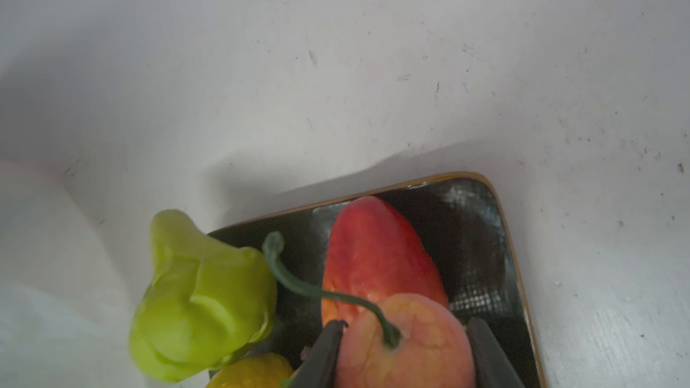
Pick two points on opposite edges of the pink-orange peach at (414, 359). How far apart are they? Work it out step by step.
True span ~ 3.3 cm
Opposite edges: (338, 359), (472, 359)
Apparent span = 472 - 338 = 134 px
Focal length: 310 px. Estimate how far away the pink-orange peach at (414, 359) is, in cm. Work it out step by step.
Depth = focal length * true span / apparent span = 310 * 3.3 / 134 = 7.6 cm
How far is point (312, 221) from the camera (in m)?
0.171
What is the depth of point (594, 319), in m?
0.137
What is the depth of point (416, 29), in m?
0.167
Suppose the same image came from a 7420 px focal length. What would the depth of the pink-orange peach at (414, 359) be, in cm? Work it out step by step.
Depth = focal length * true span / apparent span = 7420 * 3.3 / 134 = 182.7 cm
